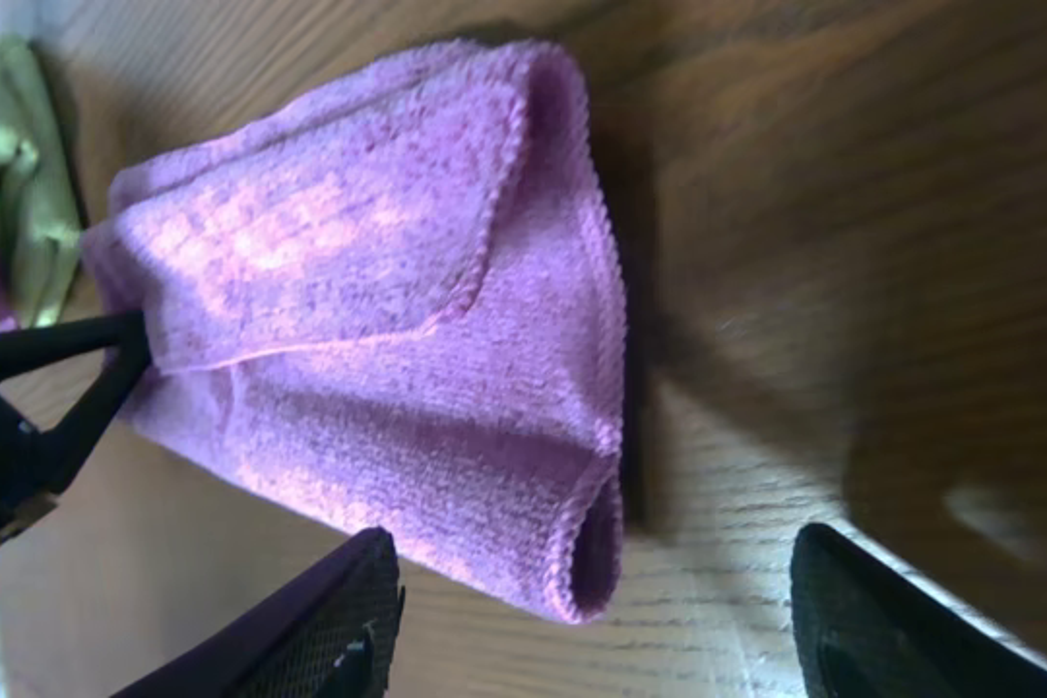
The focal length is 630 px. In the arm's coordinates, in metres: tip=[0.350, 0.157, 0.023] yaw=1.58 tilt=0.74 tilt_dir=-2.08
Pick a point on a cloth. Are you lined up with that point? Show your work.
Cloth: at (361, 253)
Going straight down, the gripper lands at: (698, 513)
Gap right in the picture ≈ -0.087 m
Gap up in the picture ≈ 0.052 m
Picture right, in the arm's axes = (cos(yaw), sin(yaw)) = (cos(1.58), sin(1.58)) = (-0.009, 1.000)
Picture up, in the arm's axes = (-sin(yaw), cos(yaw)) = (-1.000, -0.009)
Move = gap right × picture right + gap up × picture up = -0.087 × (-0.009, 1.000) + 0.052 × (-1.000, -0.009) = (-0.051, -0.087) m
Goal = tip + move = (0.350, 0.157) + (-0.051, -0.087) = (0.299, 0.070) m
Length of the move = √((-0.051)² + (-0.087)²) = 0.101 m
Lined up (within 0.02 m)? 0.101 ≥ 0.02, so no
